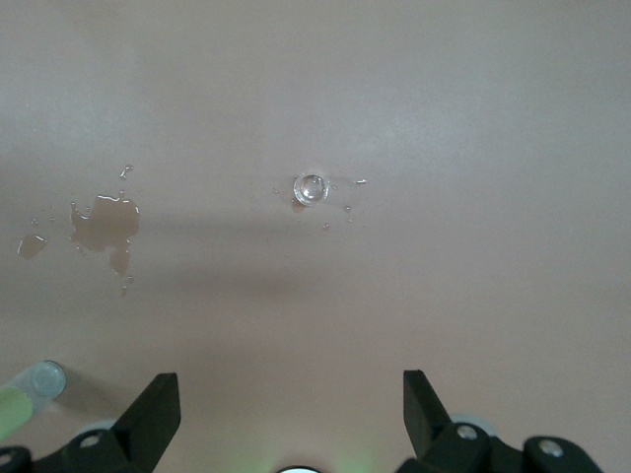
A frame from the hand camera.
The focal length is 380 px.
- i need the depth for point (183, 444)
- 0.712 meters.
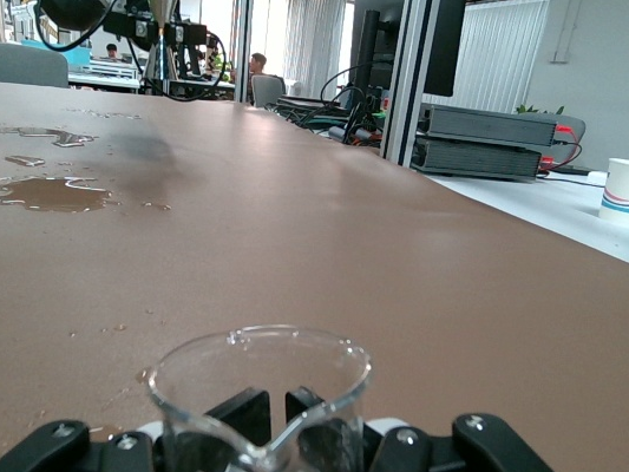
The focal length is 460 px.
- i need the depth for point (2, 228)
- 0.329 meters.
